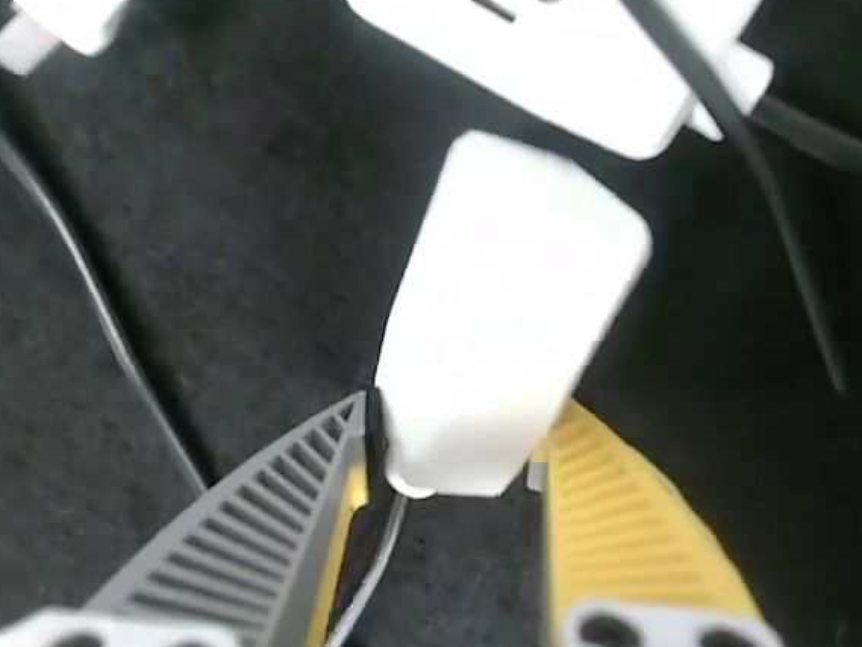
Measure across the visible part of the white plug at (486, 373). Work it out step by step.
Real size ~ 5.7 cm
Edge pixels: (442, 494), (564, 160)
Apparent size = sqrt((564 - 442)**2 + (494 - 160)**2) = 356 px
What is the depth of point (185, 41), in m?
0.12
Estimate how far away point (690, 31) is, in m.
0.10
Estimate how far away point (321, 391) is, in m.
0.13
